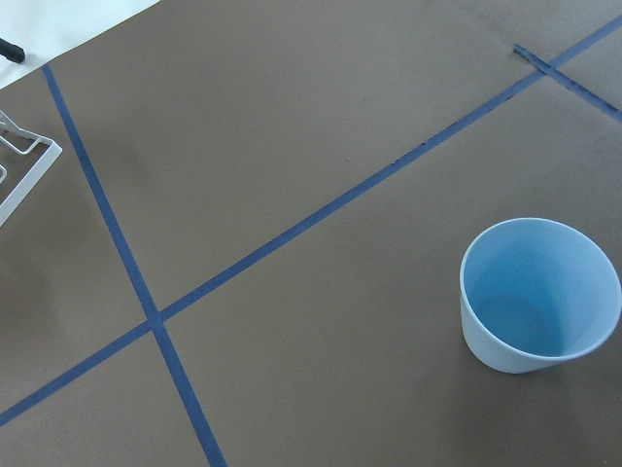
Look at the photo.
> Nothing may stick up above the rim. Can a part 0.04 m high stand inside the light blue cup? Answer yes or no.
Yes.
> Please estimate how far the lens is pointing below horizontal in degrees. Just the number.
59
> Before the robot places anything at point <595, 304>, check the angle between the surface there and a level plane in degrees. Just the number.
80
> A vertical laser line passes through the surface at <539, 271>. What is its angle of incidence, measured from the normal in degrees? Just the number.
79
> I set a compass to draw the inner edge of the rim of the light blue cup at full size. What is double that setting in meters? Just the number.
0.07
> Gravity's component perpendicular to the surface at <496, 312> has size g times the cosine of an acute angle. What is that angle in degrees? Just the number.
6
